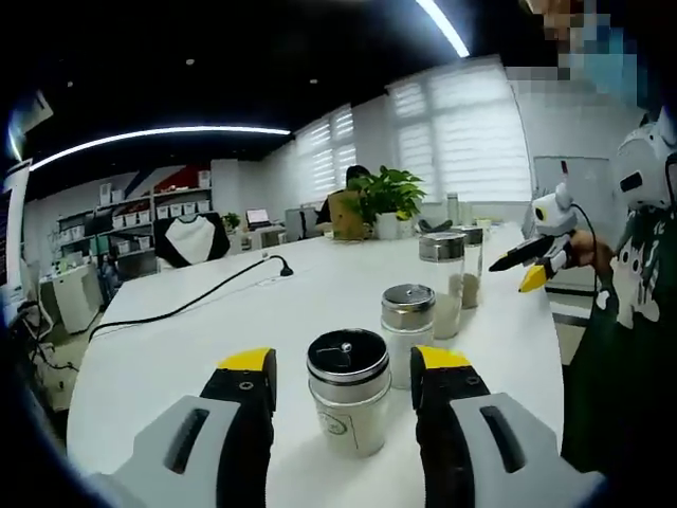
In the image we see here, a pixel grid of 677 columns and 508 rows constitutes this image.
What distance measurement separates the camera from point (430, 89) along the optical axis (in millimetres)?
2065

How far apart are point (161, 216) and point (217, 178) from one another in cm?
156.8

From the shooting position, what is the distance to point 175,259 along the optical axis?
89.3 centimetres

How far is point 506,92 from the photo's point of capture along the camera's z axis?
144.4cm

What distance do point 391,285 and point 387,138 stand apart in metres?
2.761

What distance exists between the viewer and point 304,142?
12.879ft

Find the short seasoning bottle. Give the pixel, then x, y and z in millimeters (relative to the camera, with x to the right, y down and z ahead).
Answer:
(347, 391), at (1, 66, 91)

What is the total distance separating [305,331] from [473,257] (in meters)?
0.258

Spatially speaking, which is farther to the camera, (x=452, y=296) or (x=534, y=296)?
(x=534, y=296)

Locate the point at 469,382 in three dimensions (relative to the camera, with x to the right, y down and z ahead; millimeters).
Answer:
(45, 48, 62)

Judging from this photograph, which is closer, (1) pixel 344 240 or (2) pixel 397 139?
(1) pixel 344 240

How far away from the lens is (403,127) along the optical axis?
2.470 meters

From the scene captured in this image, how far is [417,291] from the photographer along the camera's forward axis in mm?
172

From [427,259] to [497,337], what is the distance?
0.448 ft

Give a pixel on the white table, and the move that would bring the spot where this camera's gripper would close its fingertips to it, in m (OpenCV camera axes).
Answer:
(189,338), offset (-0.237, 0.082, 0.136)

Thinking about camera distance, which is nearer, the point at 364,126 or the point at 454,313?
the point at 454,313

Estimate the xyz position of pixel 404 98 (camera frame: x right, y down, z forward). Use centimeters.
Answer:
(76.2, -198.6, 233.8)

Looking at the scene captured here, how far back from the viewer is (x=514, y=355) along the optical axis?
0.556ft

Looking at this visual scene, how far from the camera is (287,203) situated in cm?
455.9
